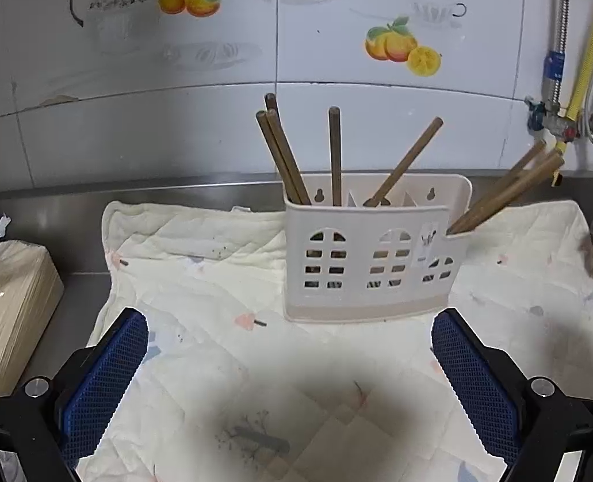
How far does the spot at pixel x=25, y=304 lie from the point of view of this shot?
Roughly 30.0 centimetres

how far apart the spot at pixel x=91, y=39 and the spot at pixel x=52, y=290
Roughly 29.9 centimetres

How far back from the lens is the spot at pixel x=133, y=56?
Roughly 31.4 centimetres

